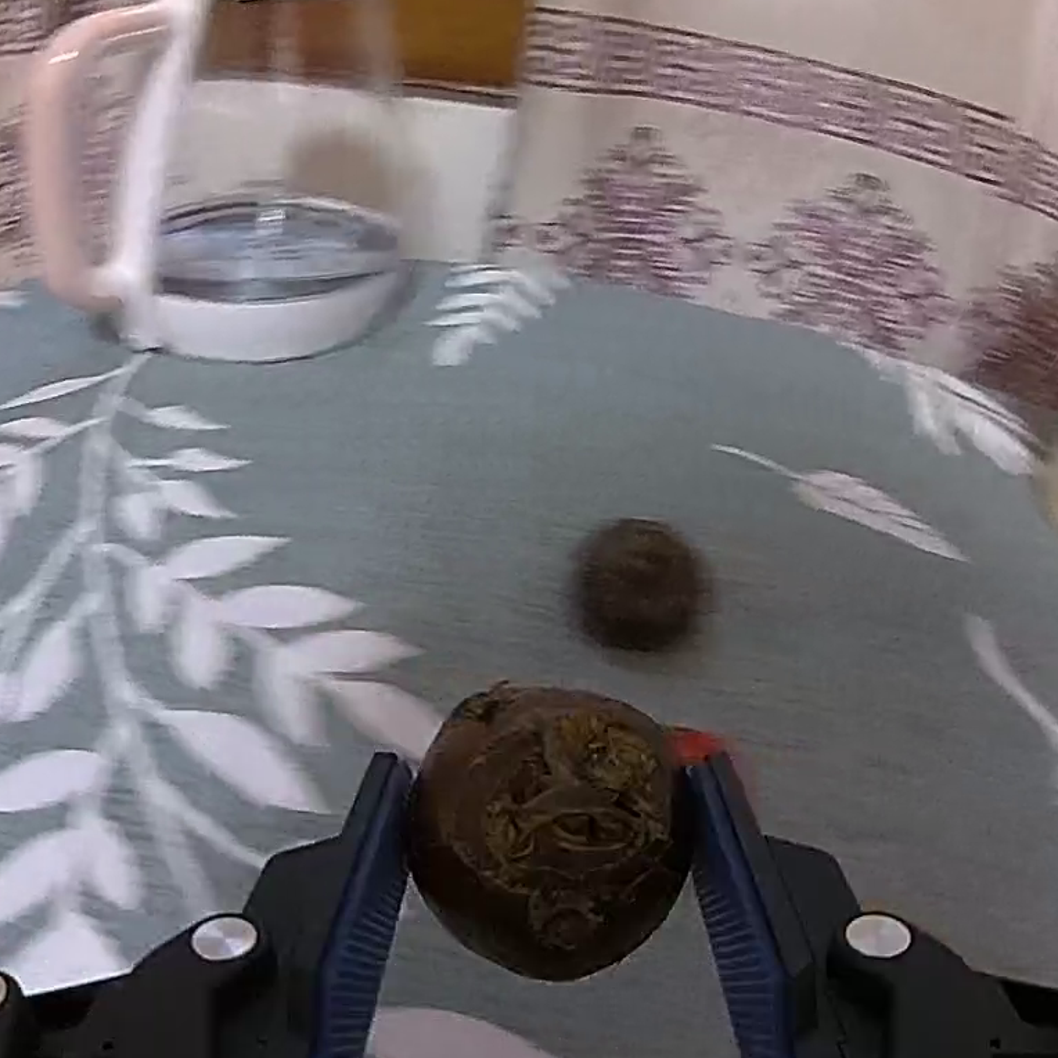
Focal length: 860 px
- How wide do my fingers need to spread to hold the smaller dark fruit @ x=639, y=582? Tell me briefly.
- Maybe 0.043 metres.
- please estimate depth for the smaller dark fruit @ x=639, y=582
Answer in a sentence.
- The camera is 0.248 metres from the smaller dark fruit @ x=639, y=582.
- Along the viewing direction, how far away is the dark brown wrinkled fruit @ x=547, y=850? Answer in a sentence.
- It's about 0.103 metres away.
